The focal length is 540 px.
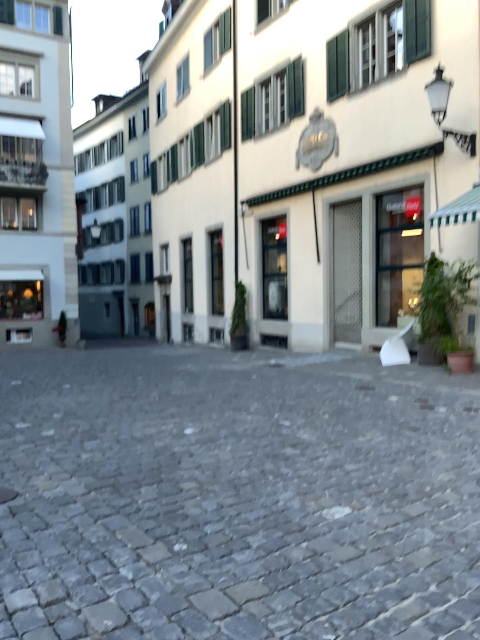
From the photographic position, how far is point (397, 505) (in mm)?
3301

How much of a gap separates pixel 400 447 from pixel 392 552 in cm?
184

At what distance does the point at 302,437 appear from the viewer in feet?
15.7

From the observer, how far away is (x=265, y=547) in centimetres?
274

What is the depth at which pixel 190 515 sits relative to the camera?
3143 mm

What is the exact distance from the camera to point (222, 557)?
264 cm

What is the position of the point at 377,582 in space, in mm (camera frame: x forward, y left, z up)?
(2432, -626, -1218)

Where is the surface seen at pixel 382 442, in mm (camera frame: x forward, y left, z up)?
(4602, -1227, -1107)

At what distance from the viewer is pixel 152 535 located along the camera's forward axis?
2.88 m

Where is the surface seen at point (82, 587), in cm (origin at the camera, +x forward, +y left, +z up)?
(236, 68, -120)

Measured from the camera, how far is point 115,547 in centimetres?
273

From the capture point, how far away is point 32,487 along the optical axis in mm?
3574

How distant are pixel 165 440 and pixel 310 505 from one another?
5.87 ft

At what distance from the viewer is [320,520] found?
121 inches
